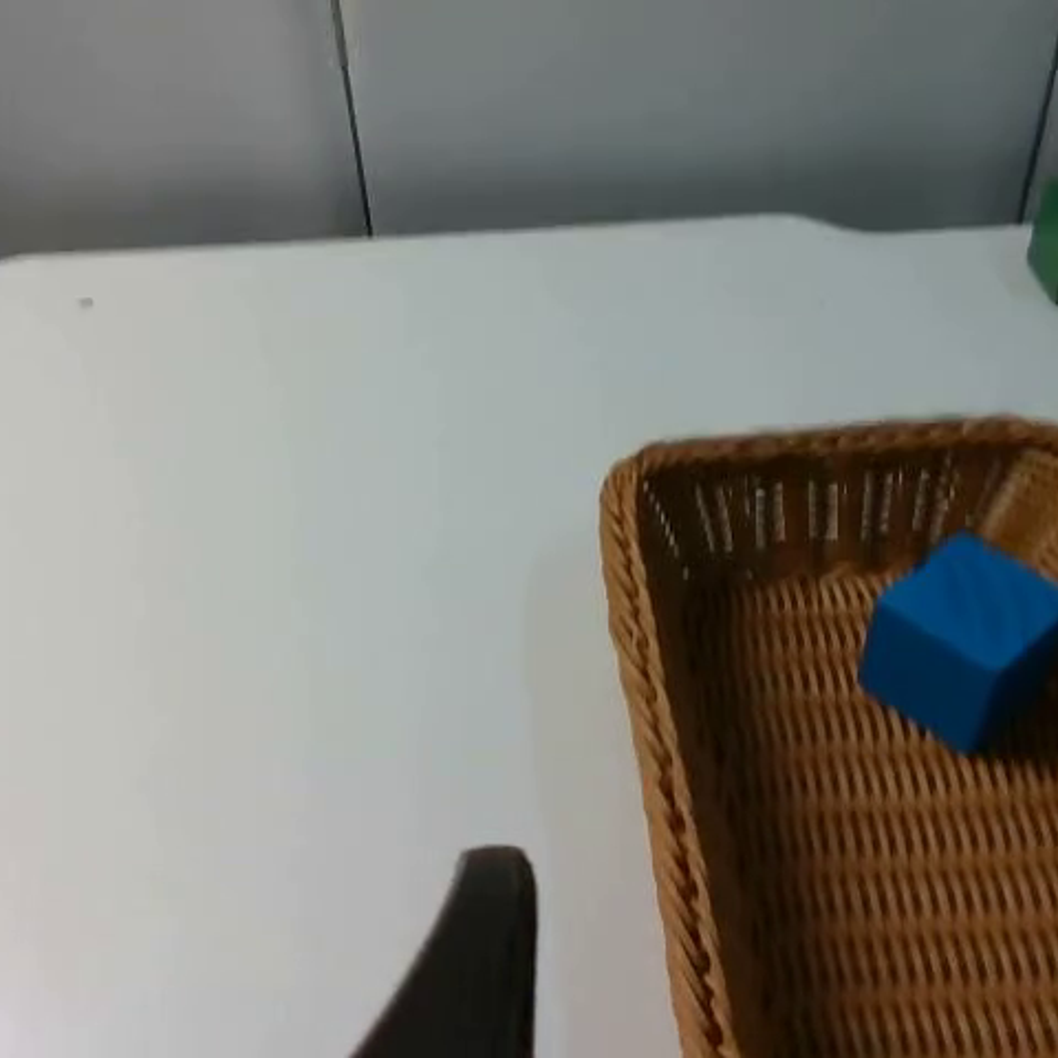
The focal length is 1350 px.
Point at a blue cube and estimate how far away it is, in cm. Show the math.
Position in the image: (966, 638)
Endpoints: (915, 719), (1011, 558)
Span in the image = √((1011 − 915)² + (719 − 558)²) = 187 px
Physical span ≈ 6.8 cm
Depth = focal length × physical span / span in the image = 1350 × 6.8 / 187 = 49.1 cm
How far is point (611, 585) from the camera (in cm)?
50.4
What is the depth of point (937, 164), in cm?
82.4
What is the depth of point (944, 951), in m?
0.44
